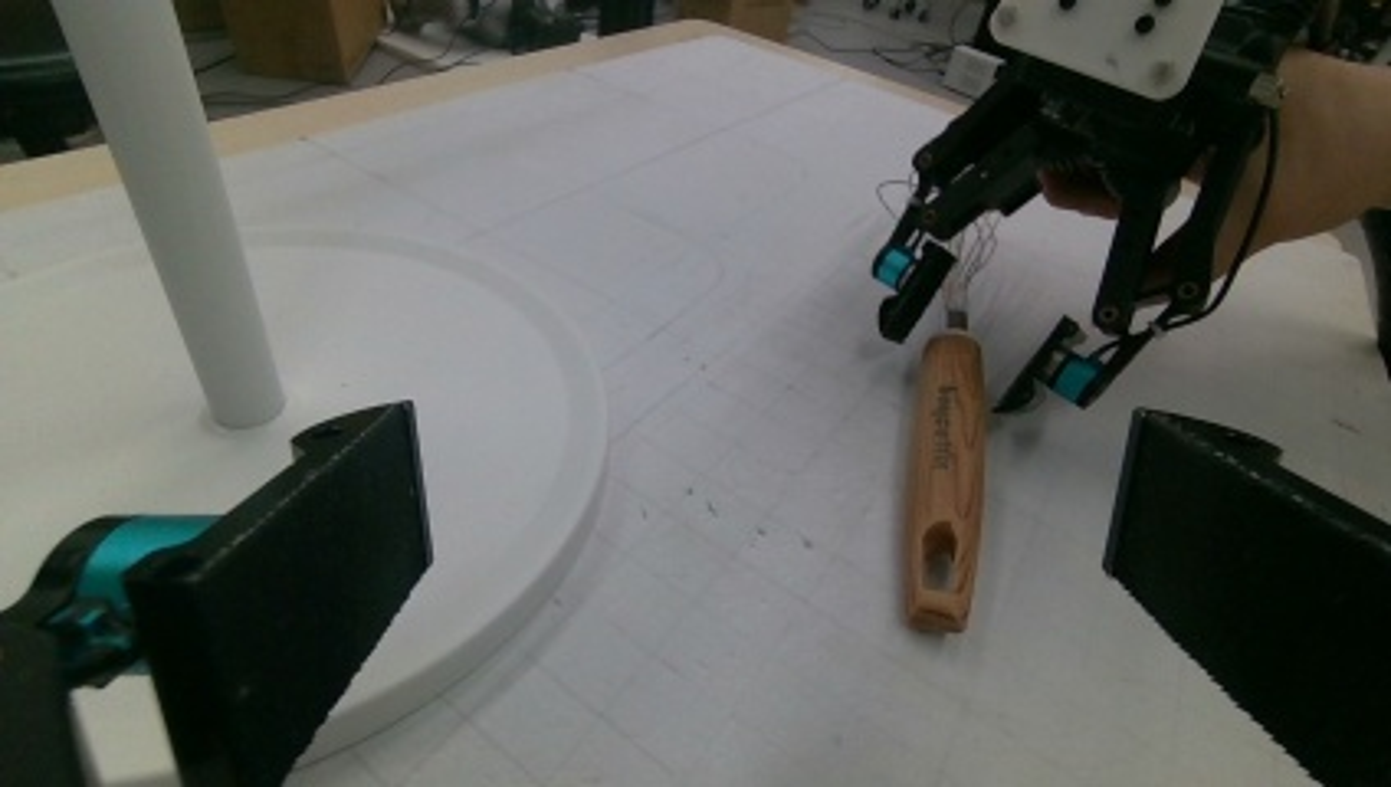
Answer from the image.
I'm curious how wide the wooden handle at (949, 477) is. In m, please.
Answer:
0.024
Depth reading at the wooden handle at (949, 477), in m?
Answer:
0.218
